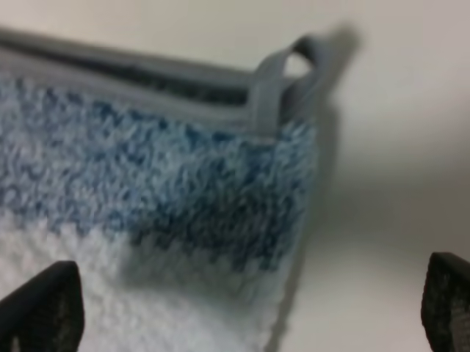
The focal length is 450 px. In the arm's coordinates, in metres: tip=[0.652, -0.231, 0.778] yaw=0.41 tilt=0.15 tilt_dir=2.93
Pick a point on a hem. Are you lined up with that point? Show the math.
Hem: pixel (110, 84)
Going straight down, the gripper lands at: (249, 257)
Offset right in the picture ≈ -0.039 m
Offset up in the picture ≈ 0.051 m
Picture right, in the arm's axes = (cos(yaw), sin(yaw)) = (cos(0.41), sin(0.41)) = (0.917, 0.399)
Picture up, in the arm's axes = (-sin(yaw), cos(yaw)) = (-0.399, 0.917)
Move = offset right × picture right + offset up × picture up = -0.039 × (0.917, 0.399) + 0.051 × (-0.399, 0.917) = (-0.056, 0.031) m
Goal = tip + move = (0.652, -0.231) + (-0.056, 0.031) = (0.596, -0.200) m
Length of the move = √((-0.056)² + 0.031²) = 0.064 m
Lined up (within 0.02 m)? 0.064 ≥ 0.02, so no
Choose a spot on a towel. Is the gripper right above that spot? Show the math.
Towel: pixel (147, 213)
Going straight down, the gripper lands at: (249, 257)
Offset right in the picture ≈ -0.031 m
Offset up in the picture ≈ 0.012 m
Picture right, in the arm's axes = (cos(yaw), sin(yaw)) = (cos(0.41), sin(0.41)) = (0.917, 0.399)
Picture up, in the arm's axes = (-sin(yaw), cos(yaw)) = (-0.399, 0.917)
Move = offset right × picture right + offset up × picture up = -0.031 × (0.917, 0.399) + 0.012 × (-0.399, 0.917) = (-0.033, -0.001) m
Goal = tip + move = (0.652, -0.231) + (-0.033, -0.001) = (0.619, -0.232) m
Length of the move = √((-0.033)² + (-0.001)²) = 0.033 m
Lined up (within 0.02 m)? 0.033 ≥ 0.02, so no
